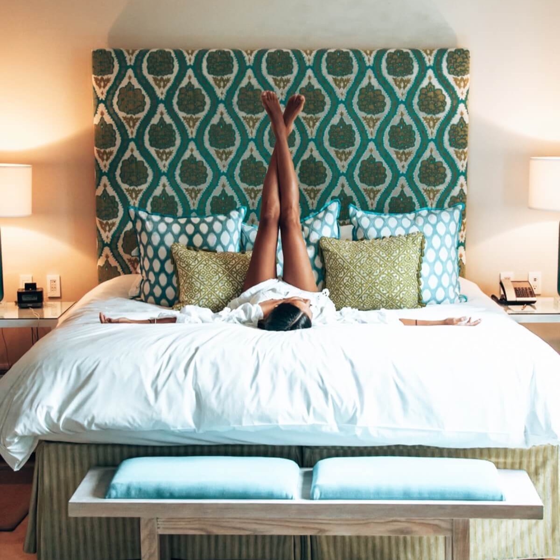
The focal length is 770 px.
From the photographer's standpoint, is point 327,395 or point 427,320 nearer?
point 327,395

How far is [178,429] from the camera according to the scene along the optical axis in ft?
7.95

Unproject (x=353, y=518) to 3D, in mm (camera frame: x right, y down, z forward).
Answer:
(211, 680, 2207)

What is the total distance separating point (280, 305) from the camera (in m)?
3.01

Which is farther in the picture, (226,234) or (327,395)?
(226,234)

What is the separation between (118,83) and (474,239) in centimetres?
212

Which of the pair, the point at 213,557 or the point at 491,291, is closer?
the point at 213,557

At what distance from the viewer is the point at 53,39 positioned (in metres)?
4.17

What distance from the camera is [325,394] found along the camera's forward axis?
7.98 ft

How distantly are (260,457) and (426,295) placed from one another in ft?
5.00

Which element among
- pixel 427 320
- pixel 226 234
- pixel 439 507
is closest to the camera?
pixel 439 507

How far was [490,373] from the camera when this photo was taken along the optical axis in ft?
8.16

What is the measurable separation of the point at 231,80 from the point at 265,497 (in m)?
2.59

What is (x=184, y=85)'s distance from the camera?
13.6ft

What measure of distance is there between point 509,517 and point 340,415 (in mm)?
569

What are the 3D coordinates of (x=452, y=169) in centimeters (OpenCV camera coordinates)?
(94, -60, 420)

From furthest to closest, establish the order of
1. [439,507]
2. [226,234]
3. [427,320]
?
[226,234] > [427,320] > [439,507]

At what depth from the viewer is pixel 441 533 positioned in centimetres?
222

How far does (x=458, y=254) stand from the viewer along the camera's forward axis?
13.9ft

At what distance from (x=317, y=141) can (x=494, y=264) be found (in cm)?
121

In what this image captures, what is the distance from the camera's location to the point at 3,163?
4.25 metres

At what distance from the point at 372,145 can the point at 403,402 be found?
2087 mm

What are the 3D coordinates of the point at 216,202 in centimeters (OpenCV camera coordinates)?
(-35, -43, 423)
